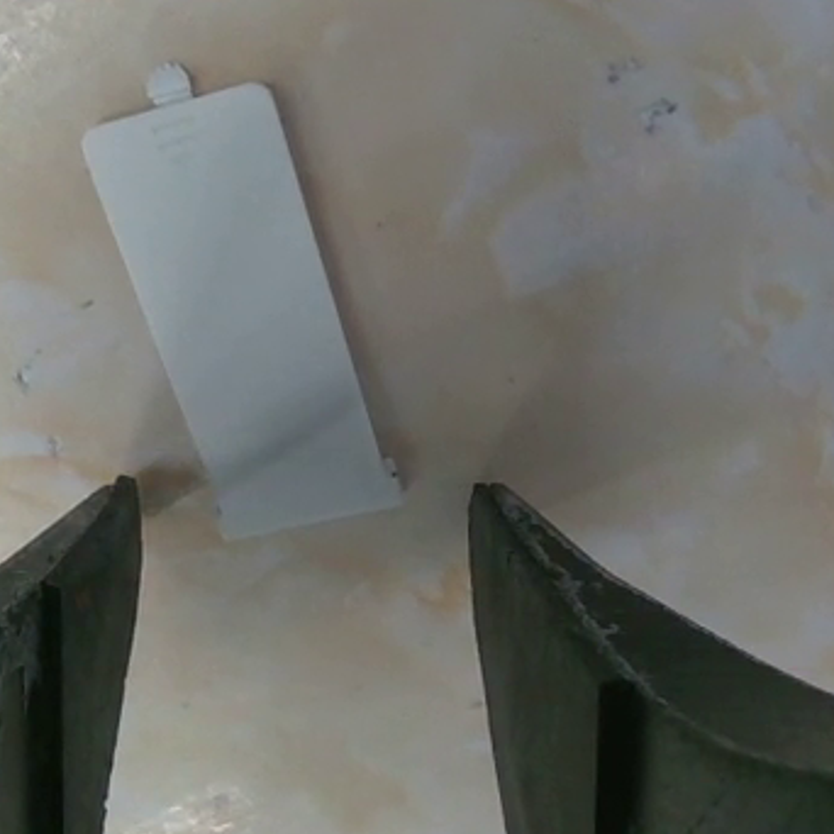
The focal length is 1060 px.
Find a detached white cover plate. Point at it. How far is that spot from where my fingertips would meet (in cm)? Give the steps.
Where the fingertips would meet: pixel (301, 506), depth ≈ 14.9 cm
Detached white cover plate: pixel (188, 164), depth ≈ 12.9 cm
Ahead = object depth − fingertip depth = 12.9 − 14.9 = -2.0 cm
Right of the fingertips ≈ -1.3 cm
Down from the fingertips ≈ -4.4 cm
Distance = √(ahead² + right² + down²) = √((-2.0)² + (-1.3)² + (-4.4)²) = 5.0 cm
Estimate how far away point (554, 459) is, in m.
0.147
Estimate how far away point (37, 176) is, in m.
0.131
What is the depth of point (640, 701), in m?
0.076
